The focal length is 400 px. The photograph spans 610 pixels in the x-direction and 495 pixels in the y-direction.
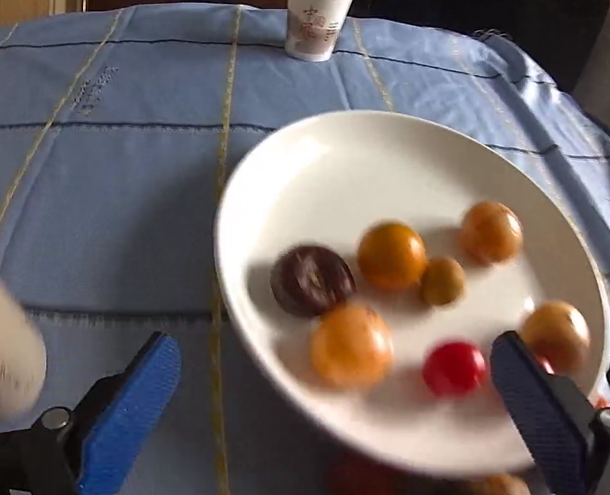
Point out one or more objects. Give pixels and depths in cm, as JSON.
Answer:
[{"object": "paper cup", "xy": [318, 17], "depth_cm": 35.4}, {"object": "dark purple fruit", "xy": [313, 281], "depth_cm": 19.5}, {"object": "red fruit", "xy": [454, 369], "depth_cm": 17.4}, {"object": "white plate", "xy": [340, 165], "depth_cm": 27.3}]

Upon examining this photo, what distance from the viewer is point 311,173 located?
10.20 inches

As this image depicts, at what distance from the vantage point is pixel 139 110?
0.983 feet

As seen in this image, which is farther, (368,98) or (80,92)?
(368,98)

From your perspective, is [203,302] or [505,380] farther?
[203,302]

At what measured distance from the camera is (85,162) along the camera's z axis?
0.832 ft

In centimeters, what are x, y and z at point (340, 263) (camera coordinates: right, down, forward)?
(1.8, 0.9, 20.4)

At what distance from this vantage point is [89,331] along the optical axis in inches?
7.29

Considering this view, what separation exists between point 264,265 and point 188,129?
15.1cm

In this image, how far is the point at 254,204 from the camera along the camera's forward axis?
0.220m

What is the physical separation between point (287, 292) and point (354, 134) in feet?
0.474

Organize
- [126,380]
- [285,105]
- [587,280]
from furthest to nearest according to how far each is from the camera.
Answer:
[285,105] → [587,280] → [126,380]

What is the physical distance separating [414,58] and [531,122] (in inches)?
6.76

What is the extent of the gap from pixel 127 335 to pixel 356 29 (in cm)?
46.0

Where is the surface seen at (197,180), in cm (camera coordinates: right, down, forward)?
(-7.4, -4.5, 26.2)

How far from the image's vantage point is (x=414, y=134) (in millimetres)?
293

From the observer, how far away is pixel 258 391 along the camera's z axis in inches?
7.28

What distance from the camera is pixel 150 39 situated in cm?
38.0
